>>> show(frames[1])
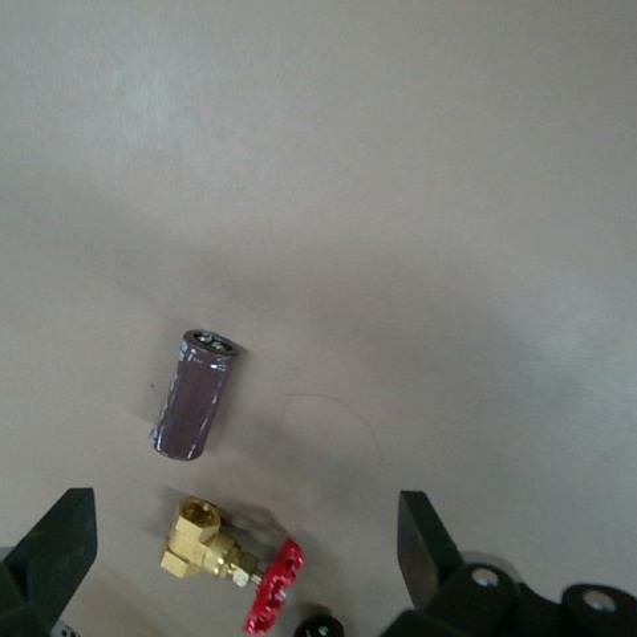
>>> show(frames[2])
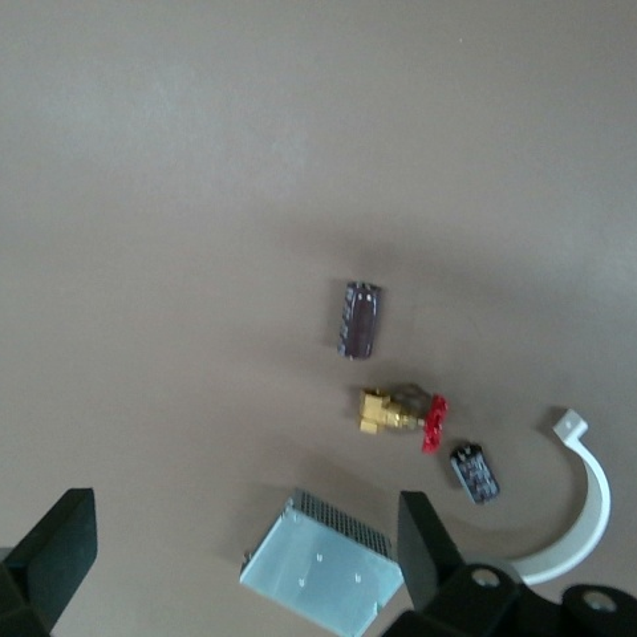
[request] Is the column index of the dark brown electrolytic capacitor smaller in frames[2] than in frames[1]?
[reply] No
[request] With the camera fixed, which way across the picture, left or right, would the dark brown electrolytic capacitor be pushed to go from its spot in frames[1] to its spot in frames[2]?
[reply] Right
